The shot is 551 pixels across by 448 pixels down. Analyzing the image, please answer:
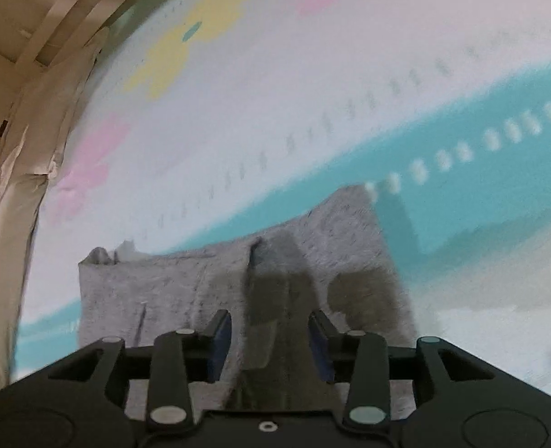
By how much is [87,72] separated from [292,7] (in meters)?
0.87

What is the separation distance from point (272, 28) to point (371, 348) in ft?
1.16

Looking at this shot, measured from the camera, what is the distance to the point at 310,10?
0.30 m

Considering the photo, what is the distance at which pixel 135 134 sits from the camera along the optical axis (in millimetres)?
433

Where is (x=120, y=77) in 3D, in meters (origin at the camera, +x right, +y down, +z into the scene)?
(-0.341, -0.326, 0.638)

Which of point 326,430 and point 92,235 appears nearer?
point 326,430

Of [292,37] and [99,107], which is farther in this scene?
[99,107]

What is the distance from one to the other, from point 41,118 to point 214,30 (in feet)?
2.39

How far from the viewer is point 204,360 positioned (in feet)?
0.28

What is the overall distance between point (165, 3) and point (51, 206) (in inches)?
22.72

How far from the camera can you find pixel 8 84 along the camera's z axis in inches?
35.80

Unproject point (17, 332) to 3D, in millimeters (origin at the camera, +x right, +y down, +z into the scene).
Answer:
(-538, 220, 523)

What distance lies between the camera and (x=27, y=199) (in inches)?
26.49

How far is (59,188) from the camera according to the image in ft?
2.00

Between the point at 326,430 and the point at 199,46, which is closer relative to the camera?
the point at 326,430

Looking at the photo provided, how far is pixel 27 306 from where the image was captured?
0.52 meters

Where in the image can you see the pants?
(216,283)

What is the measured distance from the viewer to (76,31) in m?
0.91
